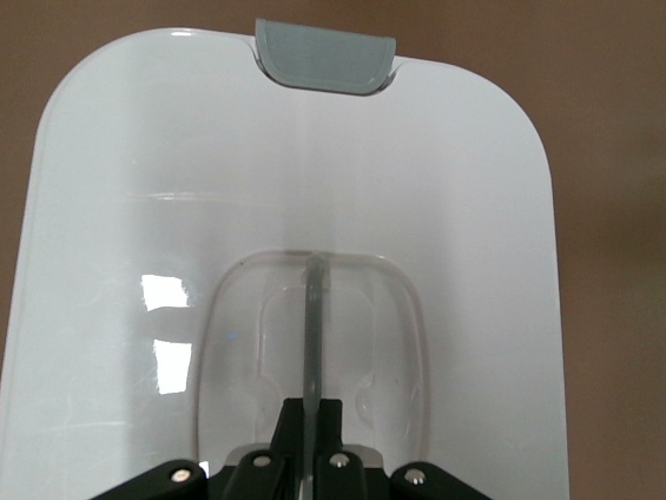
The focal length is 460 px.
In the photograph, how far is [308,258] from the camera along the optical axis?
20.5cm

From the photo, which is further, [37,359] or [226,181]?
[226,181]

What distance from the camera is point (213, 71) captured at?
0.195 metres

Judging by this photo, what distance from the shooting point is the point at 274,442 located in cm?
13.0

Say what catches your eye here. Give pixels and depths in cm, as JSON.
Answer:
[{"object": "rib", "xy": [314, 333], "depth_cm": 19.2}]

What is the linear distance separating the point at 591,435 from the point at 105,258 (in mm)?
519

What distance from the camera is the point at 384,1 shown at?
0.420 metres

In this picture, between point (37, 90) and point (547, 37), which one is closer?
point (37, 90)

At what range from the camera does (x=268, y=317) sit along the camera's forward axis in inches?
7.87

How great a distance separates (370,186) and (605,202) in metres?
0.387

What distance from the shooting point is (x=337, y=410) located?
0.152 meters

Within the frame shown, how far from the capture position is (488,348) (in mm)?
202

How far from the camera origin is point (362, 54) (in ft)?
0.672

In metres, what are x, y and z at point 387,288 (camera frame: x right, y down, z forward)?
(0.025, 0.018, 0.210)

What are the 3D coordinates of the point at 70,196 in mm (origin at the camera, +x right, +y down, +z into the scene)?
(-103, -21, 180)

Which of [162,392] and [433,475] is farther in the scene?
[162,392]

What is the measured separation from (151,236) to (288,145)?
0.232 ft

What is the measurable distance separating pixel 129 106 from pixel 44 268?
7.2 centimetres
